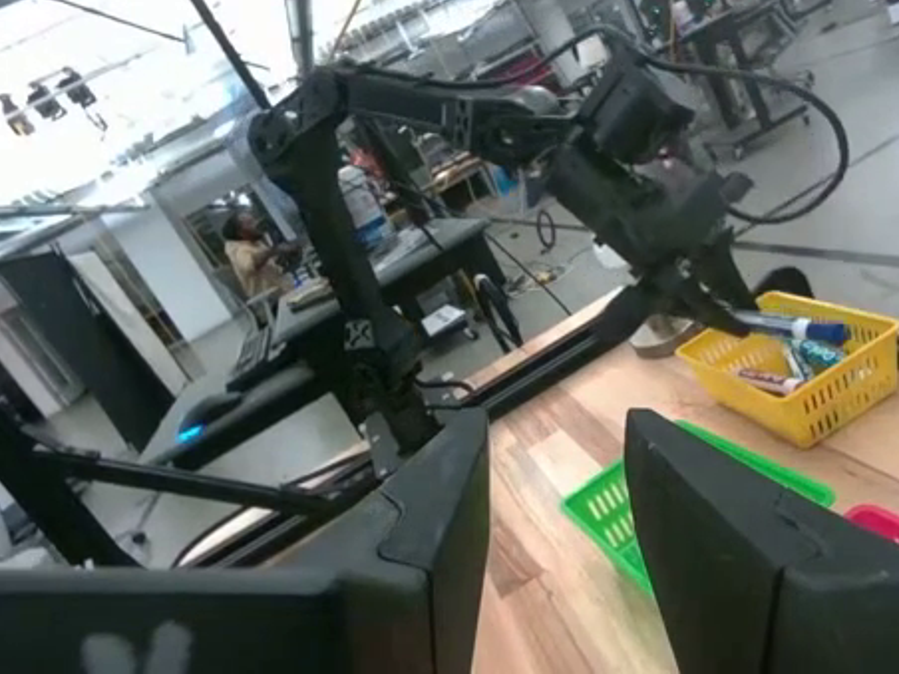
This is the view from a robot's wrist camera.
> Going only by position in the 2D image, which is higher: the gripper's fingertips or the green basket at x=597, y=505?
the gripper's fingertips
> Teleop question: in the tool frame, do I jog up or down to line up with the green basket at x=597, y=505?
down
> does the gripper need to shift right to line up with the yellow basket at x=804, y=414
yes
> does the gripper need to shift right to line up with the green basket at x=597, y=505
yes
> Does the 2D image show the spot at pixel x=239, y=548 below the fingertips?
yes
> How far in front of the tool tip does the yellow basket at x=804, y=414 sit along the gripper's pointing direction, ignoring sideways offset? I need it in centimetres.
30.8 centimetres
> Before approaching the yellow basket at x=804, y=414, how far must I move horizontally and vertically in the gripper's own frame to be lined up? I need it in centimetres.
right 20.7 centimetres, down 16.8 centimetres
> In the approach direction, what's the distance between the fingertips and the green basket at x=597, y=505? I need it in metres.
0.294 metres
